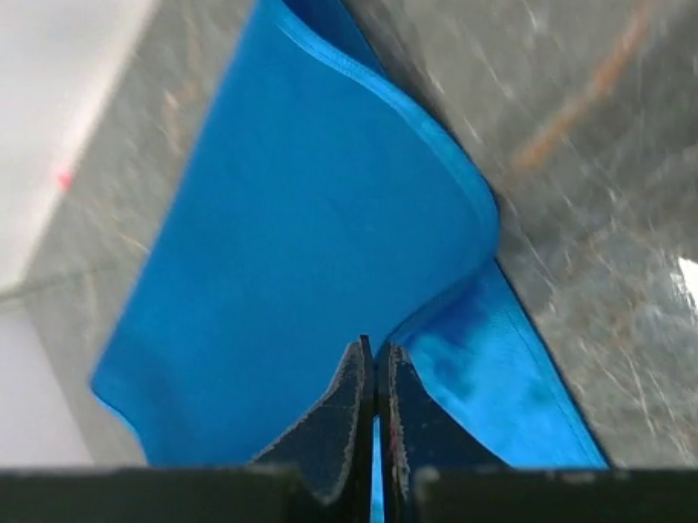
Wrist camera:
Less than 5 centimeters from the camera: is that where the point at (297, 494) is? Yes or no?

yes

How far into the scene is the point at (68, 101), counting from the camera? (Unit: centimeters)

42.2

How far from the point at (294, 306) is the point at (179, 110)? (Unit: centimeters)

14.0

